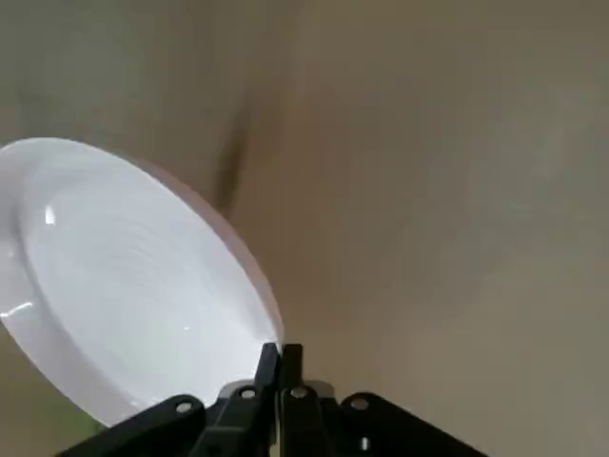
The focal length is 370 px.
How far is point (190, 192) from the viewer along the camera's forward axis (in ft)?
0.450

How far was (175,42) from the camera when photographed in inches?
9.45

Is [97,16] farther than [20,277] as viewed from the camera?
Yes

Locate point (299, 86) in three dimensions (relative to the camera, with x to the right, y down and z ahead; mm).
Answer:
(-4, -94, 239)

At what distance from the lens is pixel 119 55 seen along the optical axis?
0.251 meters

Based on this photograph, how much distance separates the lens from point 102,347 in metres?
0.197

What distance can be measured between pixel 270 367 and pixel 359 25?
196 millimetres

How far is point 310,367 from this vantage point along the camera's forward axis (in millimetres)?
360

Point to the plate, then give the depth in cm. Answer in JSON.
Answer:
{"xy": [133, 276], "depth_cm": 17.4}

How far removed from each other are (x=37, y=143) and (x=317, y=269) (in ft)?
0.697

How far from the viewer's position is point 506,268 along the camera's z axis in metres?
0.273

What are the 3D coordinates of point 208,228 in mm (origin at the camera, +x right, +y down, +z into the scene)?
(-34, -1, 129)

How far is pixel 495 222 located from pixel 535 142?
58 millimetres

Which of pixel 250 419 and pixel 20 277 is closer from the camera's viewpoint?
pixel 250 419

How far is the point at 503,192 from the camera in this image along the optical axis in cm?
24.7

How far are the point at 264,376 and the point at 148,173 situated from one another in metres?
0.079

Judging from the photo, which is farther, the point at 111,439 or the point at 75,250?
the point at 75,250

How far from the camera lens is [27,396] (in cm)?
48.8
